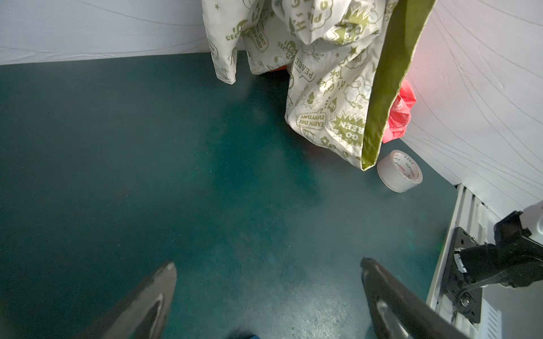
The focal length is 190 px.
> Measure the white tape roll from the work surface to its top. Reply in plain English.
It's 0.048 m tall.
